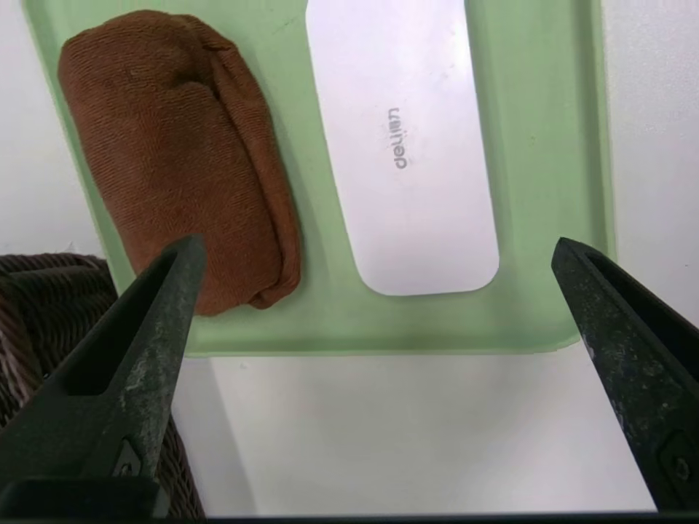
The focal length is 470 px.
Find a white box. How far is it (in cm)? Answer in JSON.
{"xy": [412, 182], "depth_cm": 17.7}
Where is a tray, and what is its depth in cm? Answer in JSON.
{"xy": [536, 319], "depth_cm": 20.6}
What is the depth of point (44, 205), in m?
0.310
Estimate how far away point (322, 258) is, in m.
0.237
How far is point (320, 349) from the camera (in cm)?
25.4
